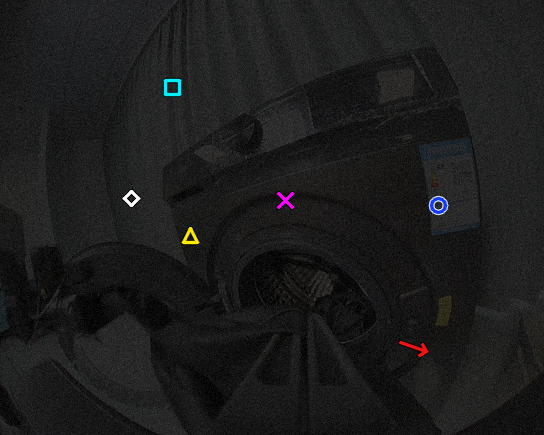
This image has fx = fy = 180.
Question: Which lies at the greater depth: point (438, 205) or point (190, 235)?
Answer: Point (190, 235)

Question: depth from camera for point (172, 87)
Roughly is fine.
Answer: 122 centimeters

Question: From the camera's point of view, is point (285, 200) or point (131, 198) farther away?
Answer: Point (131, 198)

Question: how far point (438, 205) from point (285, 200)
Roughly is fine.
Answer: 21 centimeters

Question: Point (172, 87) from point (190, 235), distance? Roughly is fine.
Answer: 148 centimeters

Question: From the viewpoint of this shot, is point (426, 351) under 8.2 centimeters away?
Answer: No

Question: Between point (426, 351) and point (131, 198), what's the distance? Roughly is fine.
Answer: 290 centimeters

